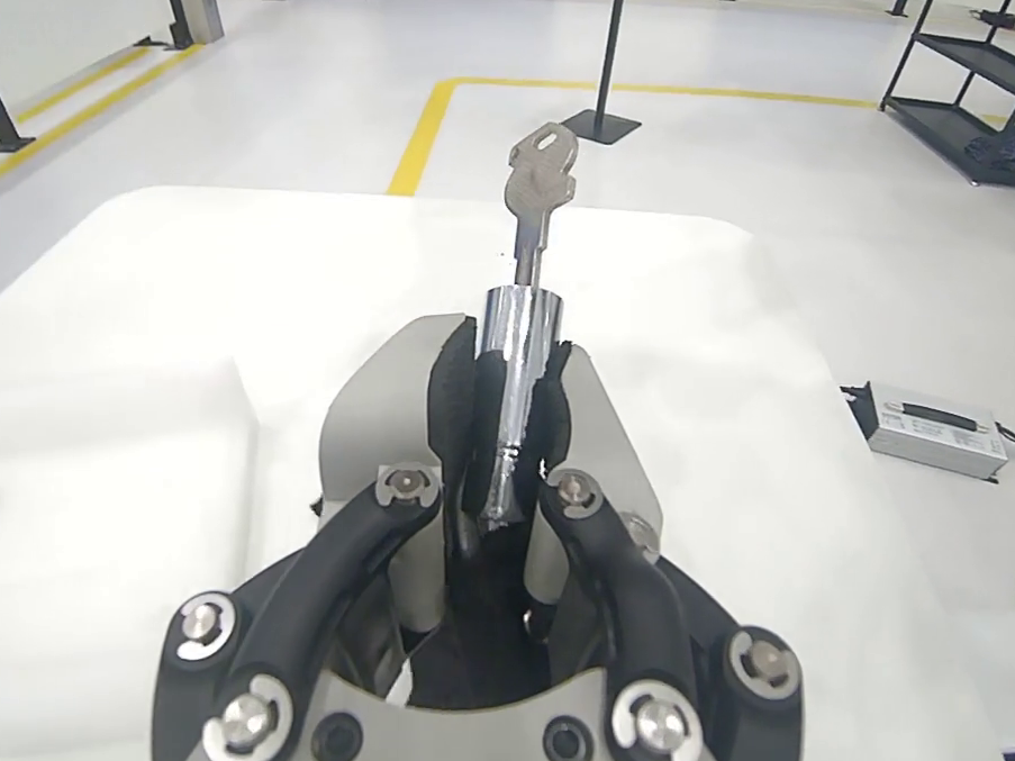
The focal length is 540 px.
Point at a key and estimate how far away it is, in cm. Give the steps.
Pixel: (540, 179)
Opposite edges: (503, 199), (560, 207)
Span in the image = √((560 − 503)² + (207 − 199)²) = 58 px
Physical span ≈ 1.4 cm
Depth = focal length × physical span ÷ span in the image = 540 × 1.4 ÷ 58 = 13.0 cm
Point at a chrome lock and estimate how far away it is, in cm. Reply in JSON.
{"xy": [517, 334], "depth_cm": 11.7}
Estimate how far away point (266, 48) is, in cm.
320.2
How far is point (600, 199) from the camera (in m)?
1.863
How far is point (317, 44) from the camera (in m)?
3.253
